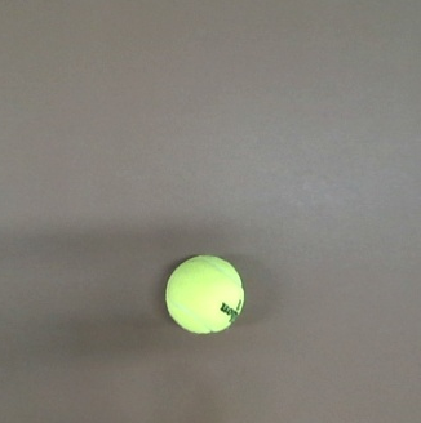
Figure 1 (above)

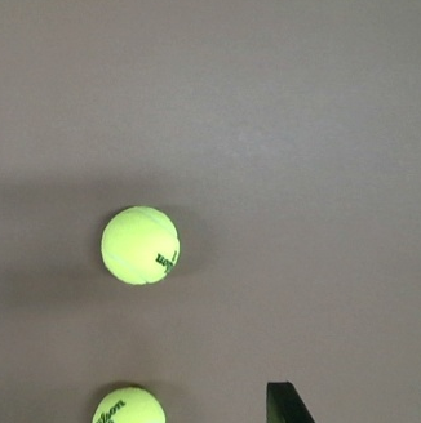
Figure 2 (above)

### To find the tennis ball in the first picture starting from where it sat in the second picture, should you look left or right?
right

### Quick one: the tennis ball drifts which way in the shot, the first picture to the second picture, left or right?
left

